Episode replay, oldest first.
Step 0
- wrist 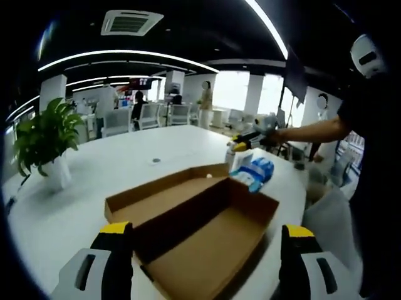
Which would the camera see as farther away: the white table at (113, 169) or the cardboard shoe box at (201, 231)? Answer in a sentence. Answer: The white table lies farther out.
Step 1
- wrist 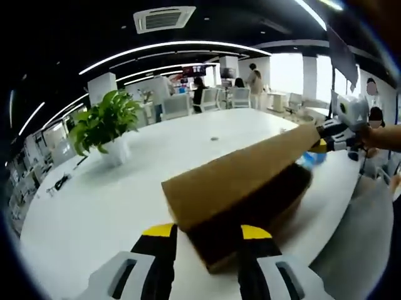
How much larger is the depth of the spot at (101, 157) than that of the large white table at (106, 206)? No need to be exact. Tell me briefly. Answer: Looks like 292 millimetres.
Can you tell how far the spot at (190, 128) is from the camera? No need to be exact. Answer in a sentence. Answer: That's 803 millimetres.
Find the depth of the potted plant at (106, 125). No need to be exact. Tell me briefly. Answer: 396 millimetres from the camera.
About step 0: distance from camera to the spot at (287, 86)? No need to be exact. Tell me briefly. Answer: Roughly 709 millimetres.
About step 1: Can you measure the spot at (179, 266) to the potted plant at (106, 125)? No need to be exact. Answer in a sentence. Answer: I get 530 millimetres.
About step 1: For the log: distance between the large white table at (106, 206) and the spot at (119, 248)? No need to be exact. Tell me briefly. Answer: roughly 169 millimetres
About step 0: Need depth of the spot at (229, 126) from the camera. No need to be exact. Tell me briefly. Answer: Maybe 4566 millimetres.
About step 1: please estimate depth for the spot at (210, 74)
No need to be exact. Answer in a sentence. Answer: Its depth is about 5349 millimetres.
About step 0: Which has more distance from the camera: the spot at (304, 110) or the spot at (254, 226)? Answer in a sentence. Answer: It would be the spot at (304, 110).
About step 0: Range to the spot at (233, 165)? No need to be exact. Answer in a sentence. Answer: I'd say 627 millimetres.
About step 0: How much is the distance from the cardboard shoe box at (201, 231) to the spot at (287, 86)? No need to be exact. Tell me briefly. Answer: approx 1027 millimetres
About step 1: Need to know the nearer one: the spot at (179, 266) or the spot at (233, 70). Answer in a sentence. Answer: The spot at (179, 266) is closest.
